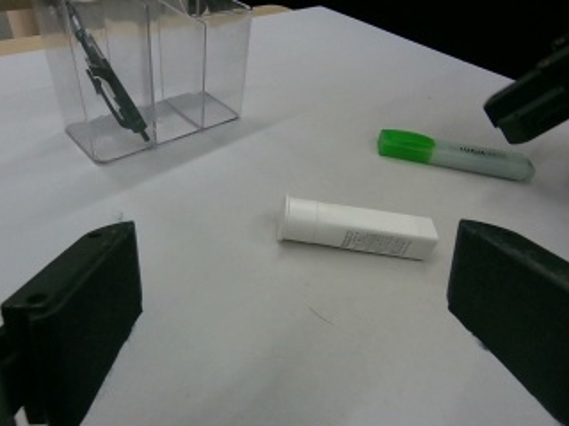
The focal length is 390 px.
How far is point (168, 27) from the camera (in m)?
0.228
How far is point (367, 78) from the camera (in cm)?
43.1
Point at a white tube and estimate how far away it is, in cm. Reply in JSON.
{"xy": [354, 229], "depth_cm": 21.3}
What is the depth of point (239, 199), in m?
0.251
